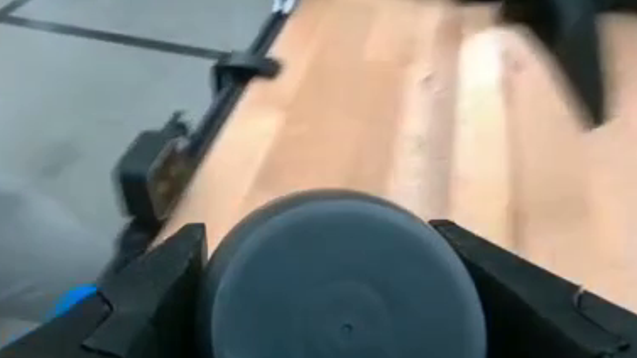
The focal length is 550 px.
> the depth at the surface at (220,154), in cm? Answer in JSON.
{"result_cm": 42.0}
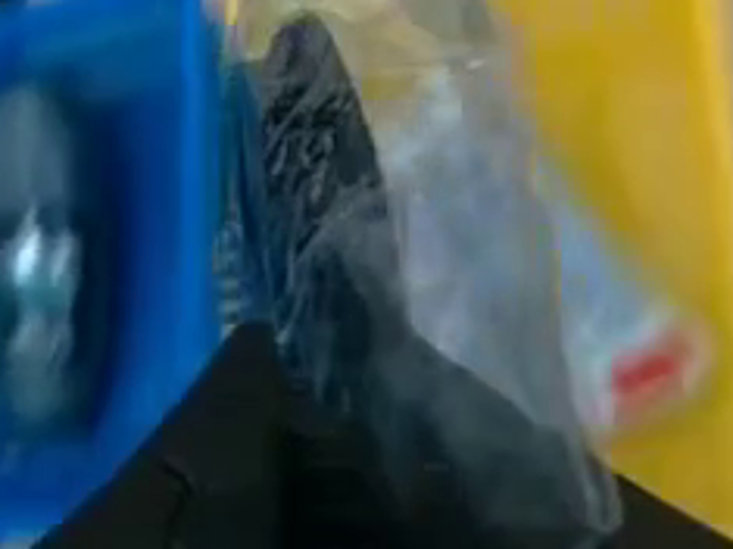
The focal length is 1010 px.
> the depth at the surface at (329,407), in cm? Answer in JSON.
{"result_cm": 8.5}
